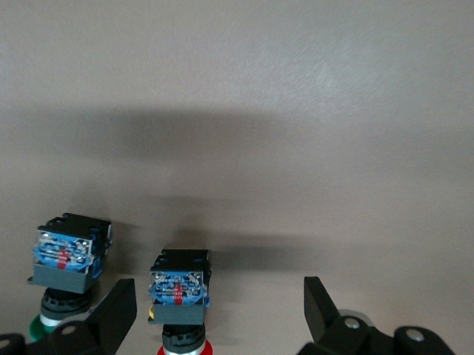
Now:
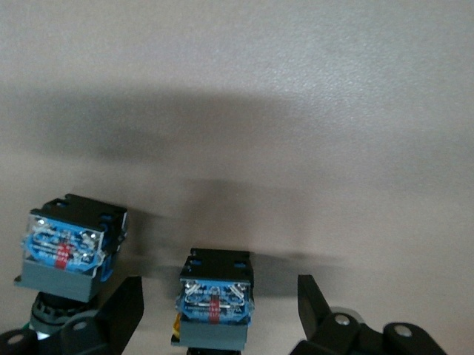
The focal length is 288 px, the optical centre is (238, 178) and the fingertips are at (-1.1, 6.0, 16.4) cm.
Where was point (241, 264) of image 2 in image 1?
[199, 259]
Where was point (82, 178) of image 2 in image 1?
[75, 200]
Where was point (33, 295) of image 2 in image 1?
[42, 290]
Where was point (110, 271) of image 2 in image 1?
[100, 270]
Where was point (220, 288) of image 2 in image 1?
[180, 277]
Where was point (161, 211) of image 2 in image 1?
[137, 222]
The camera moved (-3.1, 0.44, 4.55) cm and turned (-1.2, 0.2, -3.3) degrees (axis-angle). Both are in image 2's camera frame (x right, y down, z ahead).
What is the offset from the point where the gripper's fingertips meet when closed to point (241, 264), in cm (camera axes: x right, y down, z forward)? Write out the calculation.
Match in image 1: (199, 259)
Lens distortion: small
Without the rotation = (199, 259) rotated by (1.2, -0.2, 3.3) degrees = (194, 250)
Shift in x = 194 - 241 = -47 px
Pixels from centre = 194 - 238 = -44 px
Depth = (focal length × move right - pixels from centre × move ahead) / shift = (288 × (-3.1) - (-44) × 4.55) / (-47) = (-892.8 - (-200.2)) / (-47) = -692.6 / (-47) = 14.7 cm
Right of the camera = (x - centre x) × depth / focal length = (241 - 238) × 14.7 / 288 = 0.2 cm
Down from the camera = (y - centre y) × depth / focal length = (264 - 178) × 14.7 / 288 = 4.4 cm
From the fingertips = (right, down, depth) - fingertips = (0.2, 4.4, 14.7) - (-1.1, 6.0, 16.4) = (1.3, -1.6, -1.7) cm
Between the fingers? maybe
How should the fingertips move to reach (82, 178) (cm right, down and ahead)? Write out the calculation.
Match in image 1: (75, 200)
Lens distortion: small
Without the rotation = (75, 200) rotated by (1.2, -0.2, 3.3) degrees = (73, 185)
Shift in x = 73 - 82 = -9 px, too small to triangulate
Estimated depth ≈ 14.6 cm
Right of the camera = (x - centre x) × depth / focal length = (82 - 238) × 14.6 / 288 = -7.9 cm
Down from the camera = (y - centre y) × depth / focal length = (178 - 178) × 14.6 / 288 = 0.0 cm
From the fingertips = (right, down, depth) - fingertips = (-7.9, 0.0, 14.6) - (-1.1, 6.0, 16.4) = (-6.8, -6.0, -1.8) cm
Between the fingers? no
